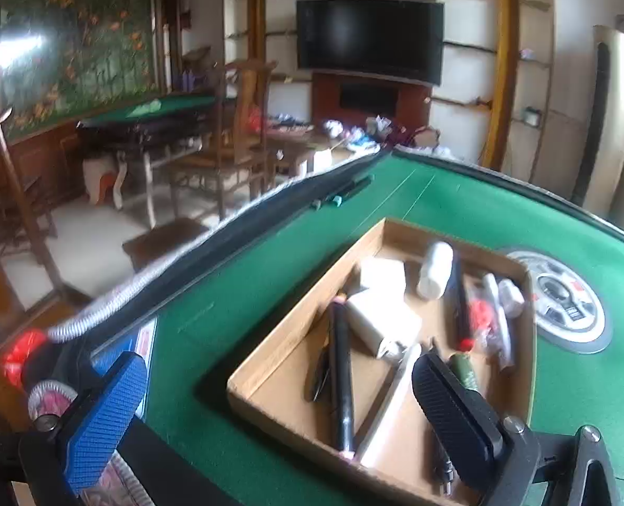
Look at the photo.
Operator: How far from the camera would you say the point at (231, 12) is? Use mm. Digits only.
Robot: 2443
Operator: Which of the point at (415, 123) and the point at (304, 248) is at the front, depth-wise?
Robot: point at (304, 248)
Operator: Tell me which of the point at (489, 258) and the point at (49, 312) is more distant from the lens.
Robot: point at (49, 312)
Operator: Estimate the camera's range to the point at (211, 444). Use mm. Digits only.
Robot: 187
